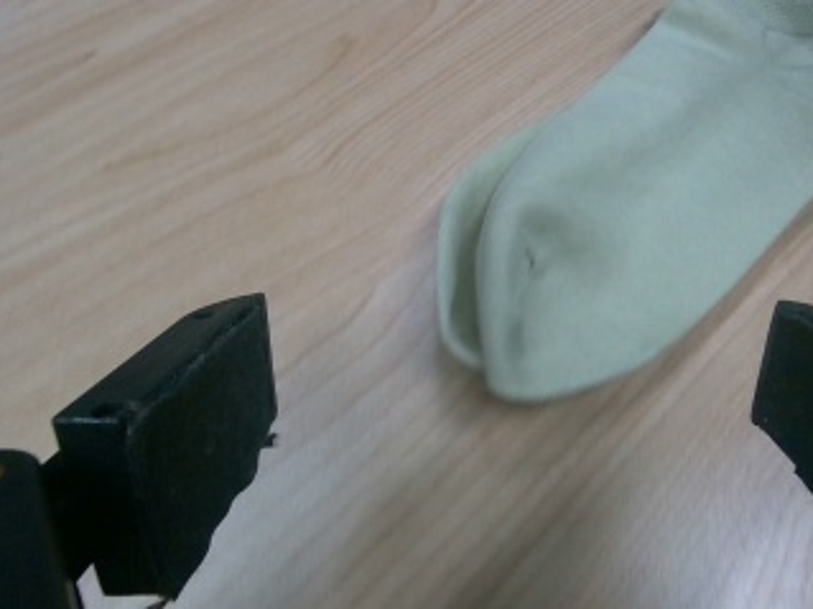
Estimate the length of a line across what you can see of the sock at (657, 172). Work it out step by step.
True size: about 7.4 cm
Endpoints: (593, 90), (739, 276)
Size in pixels = sqrt((739 - 593)^2 + (276 - 90)^2) = 236 px
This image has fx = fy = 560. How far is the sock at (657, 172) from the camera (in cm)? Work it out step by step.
Depth = focal length * true size / size in pixels = 560 * 7.4 / 236 = 17.6 cm
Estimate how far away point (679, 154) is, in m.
0.172
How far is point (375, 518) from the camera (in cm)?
12.7
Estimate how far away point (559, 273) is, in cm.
14.9
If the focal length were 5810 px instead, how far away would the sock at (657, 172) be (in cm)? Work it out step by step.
Depth = focal length * true size / size in pixels = 5810 * 7.4 / 236 = 182.2 cm
